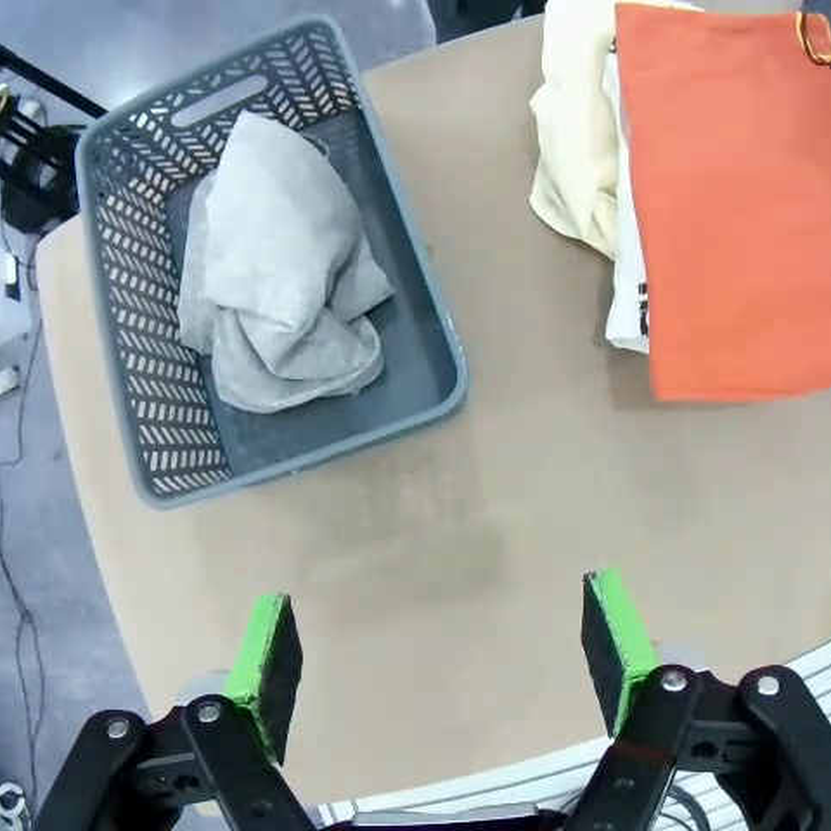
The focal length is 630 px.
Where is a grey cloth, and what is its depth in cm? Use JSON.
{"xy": [281, 284], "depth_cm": 38.6}
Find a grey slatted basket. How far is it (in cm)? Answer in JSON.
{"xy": [196, 449], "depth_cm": 45.6}
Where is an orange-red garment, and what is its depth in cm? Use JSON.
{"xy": [743, 134], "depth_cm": 34.4}
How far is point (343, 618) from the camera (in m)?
0.47
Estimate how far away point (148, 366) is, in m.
0.43
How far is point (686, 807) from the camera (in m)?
0.54
